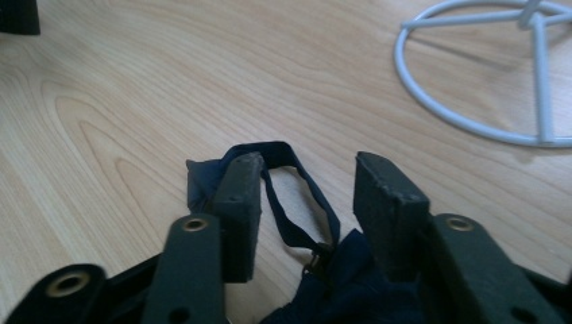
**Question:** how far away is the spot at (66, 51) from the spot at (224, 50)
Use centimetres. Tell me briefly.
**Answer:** The distance of the spot at (224, 50) from the spot at (66, 51) is about 14.1 centimetres.

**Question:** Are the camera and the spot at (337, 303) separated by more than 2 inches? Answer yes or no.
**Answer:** Yes.

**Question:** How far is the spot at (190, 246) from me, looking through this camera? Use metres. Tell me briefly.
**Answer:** The depth of the spot at (190, 246) is 0.062 metres.

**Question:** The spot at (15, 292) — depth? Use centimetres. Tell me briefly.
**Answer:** The spot at (15, 292) sits 13.4 centimetres from the camera.

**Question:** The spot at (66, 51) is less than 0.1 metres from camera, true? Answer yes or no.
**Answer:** No.

